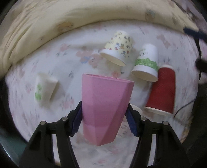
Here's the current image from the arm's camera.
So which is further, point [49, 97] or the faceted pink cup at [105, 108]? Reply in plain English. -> Comparing the faceted pink cup at [105, 108] and point [49, 97], the more distant object is point [49, 97].
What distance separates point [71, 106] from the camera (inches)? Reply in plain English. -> Looking through the camera, point [71, 106] is about 8.2 inches away.
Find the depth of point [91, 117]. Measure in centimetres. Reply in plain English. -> The estimated depth of point [91, 117] from the camera is 8.8 centimetres.
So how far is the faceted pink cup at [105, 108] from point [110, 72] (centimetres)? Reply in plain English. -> distance from the faceted pink cup at [105, 108] to point [110, 72] is roughly 14.5 centimetres
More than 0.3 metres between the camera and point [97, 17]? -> No.
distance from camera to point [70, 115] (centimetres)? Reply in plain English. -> Along the camera's viewing axis, point [70, 115] is 8.0 centimetres out.
